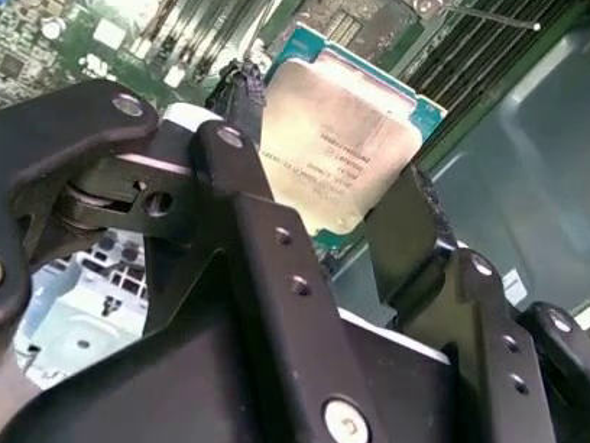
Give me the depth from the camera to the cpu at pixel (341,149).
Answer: 150 millimeters
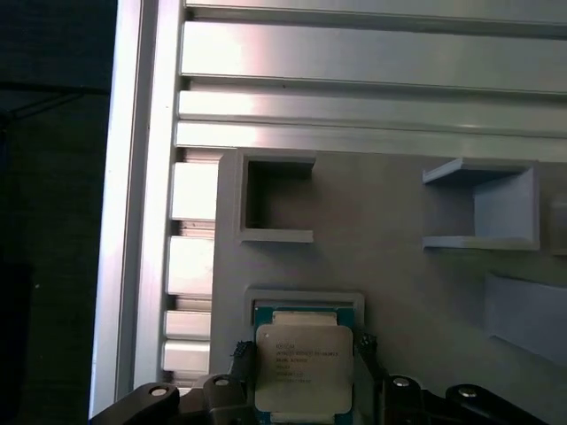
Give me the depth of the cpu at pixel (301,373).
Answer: 152 millimeters
